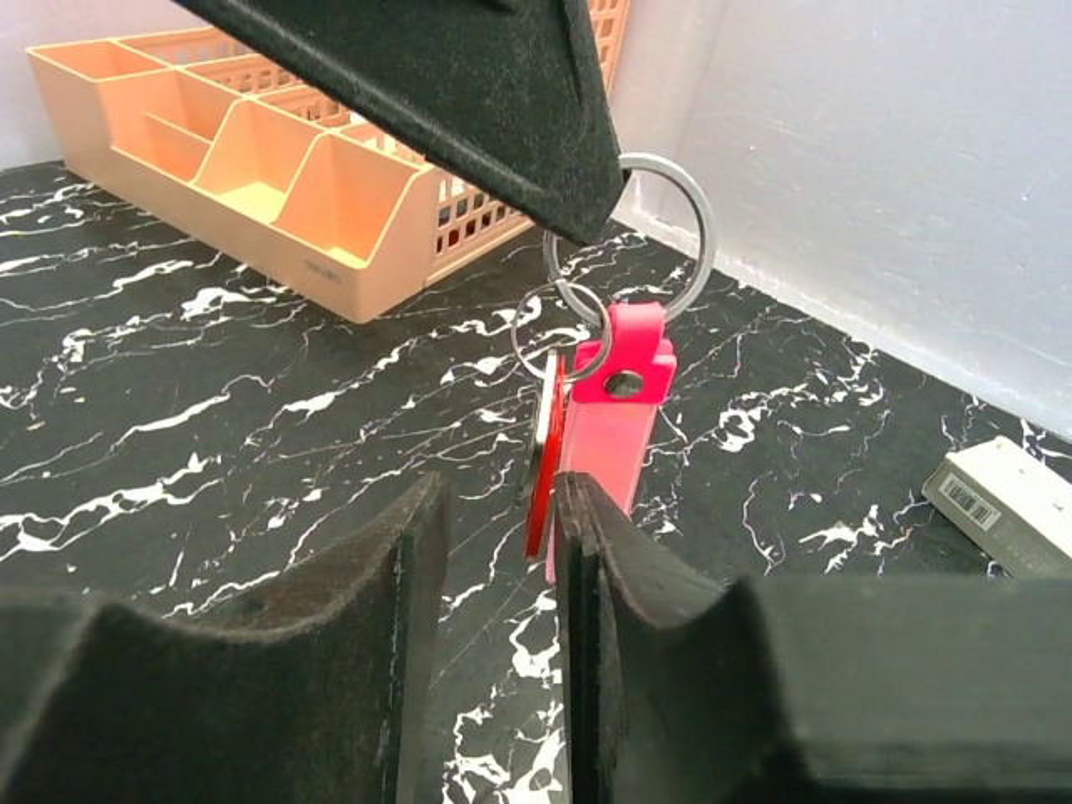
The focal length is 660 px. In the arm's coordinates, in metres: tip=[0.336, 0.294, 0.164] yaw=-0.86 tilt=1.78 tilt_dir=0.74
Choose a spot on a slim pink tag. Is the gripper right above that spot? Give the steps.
Slim pink tag: pixel (612, 419)
Where the gripper would land: (501, 482)
Error right in the picture ≈ 0.020 m
Error up in the picture ≈ -0.005 m (measured in the arm's xy plane; from this camera angle, the point appears above the landing spot)
Picture right, in the arm's axes = (cos(yaw), sin(yaw)) = (cos(-0.86), sin(-0.86)) = (0.652, -0.758)
Picture up, in the arm's axes = (-sin(yaw), cos(yaw)) = (0.758, 0.652)
Move = error right × picture right + error up × picture up = 0.020 × (0.652, -0.758) + (-0.005) × (0.758, 0.652) = (0.009, -0.018) m
New position = tip + move = (0.336, 0.294) + (0.009, -0.018) = (0.345, 0.276) m
Distance to move = √(0.009² + (-0.018)²) = 0.02012 m
Lined up (within 0.02 m)? 0.02012 ≥ 0.02, so no
